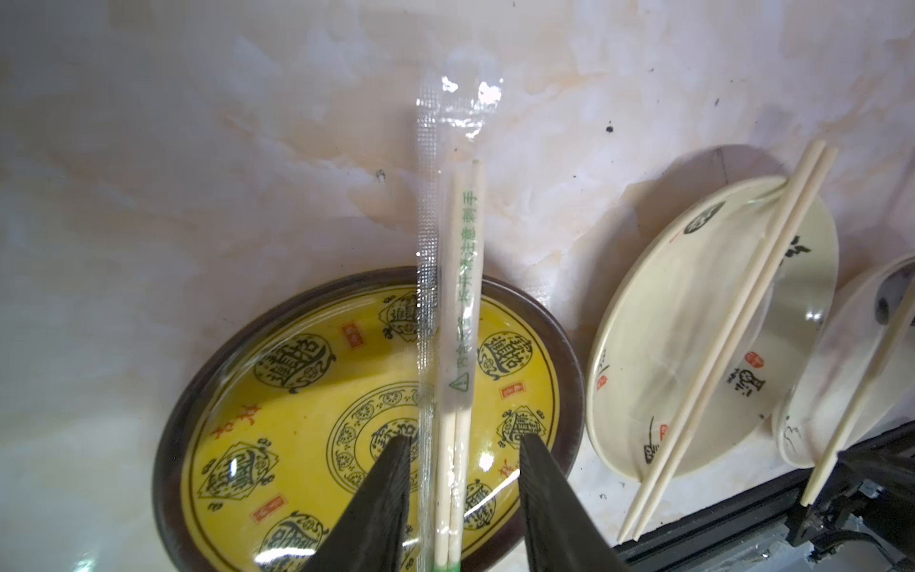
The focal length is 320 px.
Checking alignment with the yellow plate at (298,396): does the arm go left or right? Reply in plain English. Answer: The answer is left.
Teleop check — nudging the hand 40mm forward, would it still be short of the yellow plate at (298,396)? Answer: No
